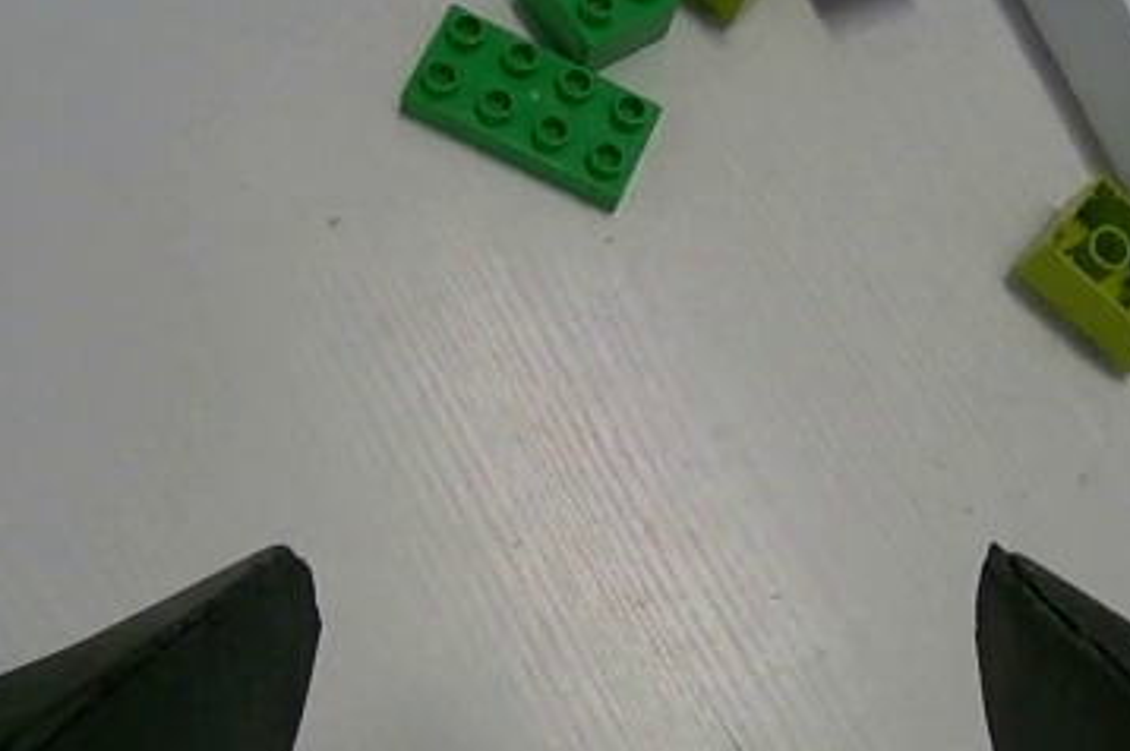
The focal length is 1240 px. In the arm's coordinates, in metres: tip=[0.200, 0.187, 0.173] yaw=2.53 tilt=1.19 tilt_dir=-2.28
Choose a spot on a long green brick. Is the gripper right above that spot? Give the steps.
Long green brick: at (528, 108)
Where the gripper would land: (507, 696)
Error right in the image ≈ -0.004 m
Error up in the image ≈ 0.154 m
Image right, in the arm's axes = (cos(yaw), sin(yaw)) = (cos(2.53), sin(2.53)) = (-0.819, 0.574)
Image up, in the arm's axes = (-sin(yaw), cos(yaw)) = (-0.574, -0.819)
Move = error right × image right + error up × image up = -0.004 × (-0.819, 0.574) + 0.154 × (-0.574, -0.819) = (-0.085, -0.128) m
New position = tip + move = (0.200, 0.187) + (-0.085, -0.128) = (0.115, 0.059) m
Length of the move = √((-0.085)² + (-0.128)²) = 0.154 m
Lined up (within 0.02 m)? 0.154 ≥ 0.02, so no
